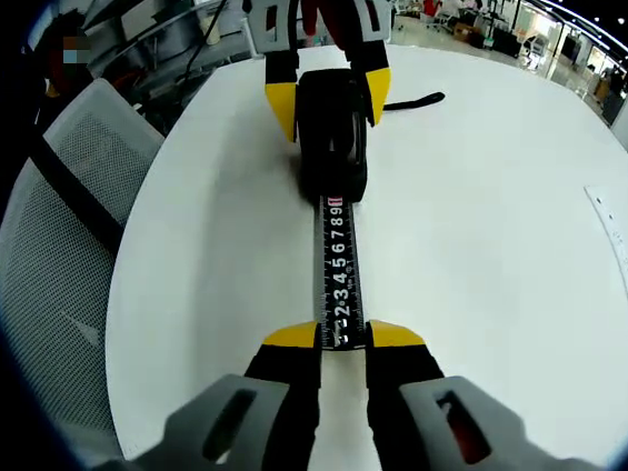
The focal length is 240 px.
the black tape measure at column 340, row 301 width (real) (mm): 21
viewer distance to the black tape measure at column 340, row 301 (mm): 123
